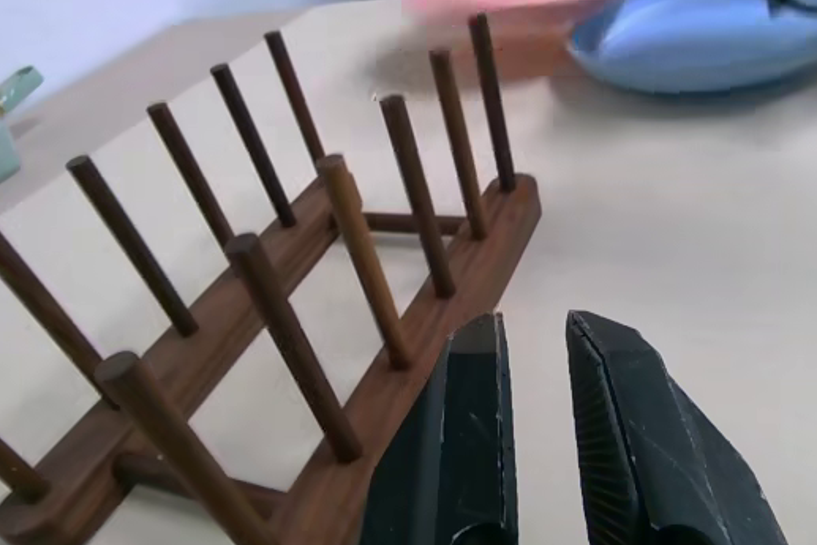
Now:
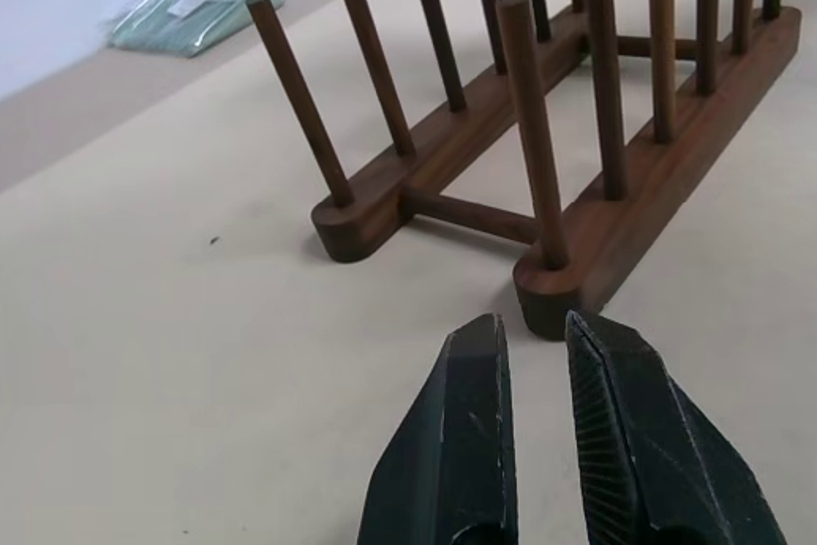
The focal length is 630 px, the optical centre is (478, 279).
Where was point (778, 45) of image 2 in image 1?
[516, 222]
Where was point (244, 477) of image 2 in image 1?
out of view
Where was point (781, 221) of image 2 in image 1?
[528, 445]
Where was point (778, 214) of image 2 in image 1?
[525, 434]
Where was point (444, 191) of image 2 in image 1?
[180, 436]
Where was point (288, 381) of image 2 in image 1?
out of view
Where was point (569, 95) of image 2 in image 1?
[322, 285]
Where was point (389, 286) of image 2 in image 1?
out of view
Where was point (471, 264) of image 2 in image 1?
out of view
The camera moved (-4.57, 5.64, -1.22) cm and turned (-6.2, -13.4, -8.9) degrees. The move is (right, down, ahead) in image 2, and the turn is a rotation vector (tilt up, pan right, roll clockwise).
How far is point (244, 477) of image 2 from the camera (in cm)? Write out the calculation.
Same point in image 1: out of view, so can't triangulate
Estimated depth ≈ 17.4 cm
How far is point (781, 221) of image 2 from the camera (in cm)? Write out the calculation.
Same point in image 1: (528, 445)
Lens distortion: small
Corrected for the turn = (528, 445) rotated by (6.2, 13.4, 8.9) degrees = (656, 397)
Shift in y = 397 - 221 = 176 px
Pixels from centre = 397 - 279 = 118 px
Depth = (focal length * move down - pixels from centre * move ahead) / shift = (630 * 5.64 - 118 * (-1.22)) / 176 = (3553.2 - (-143.96)) / 176 = 3697.16 / 176 = 21.0 cm
